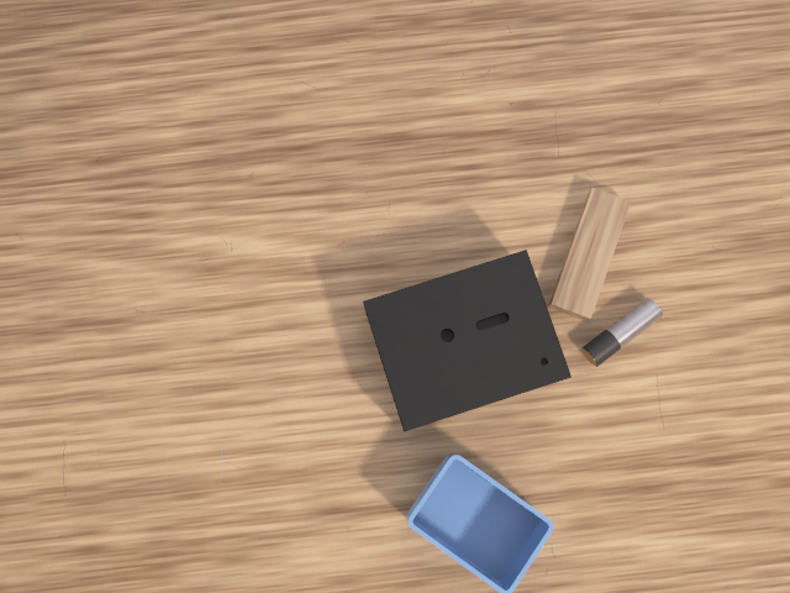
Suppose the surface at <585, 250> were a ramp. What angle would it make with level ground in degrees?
0 deg.
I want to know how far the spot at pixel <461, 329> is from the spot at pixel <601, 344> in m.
0.087 metres.
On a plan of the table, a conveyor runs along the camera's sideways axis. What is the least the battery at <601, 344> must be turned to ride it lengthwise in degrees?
37 deg.
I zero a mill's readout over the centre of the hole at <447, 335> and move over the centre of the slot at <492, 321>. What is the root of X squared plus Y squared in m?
0.026 metres.
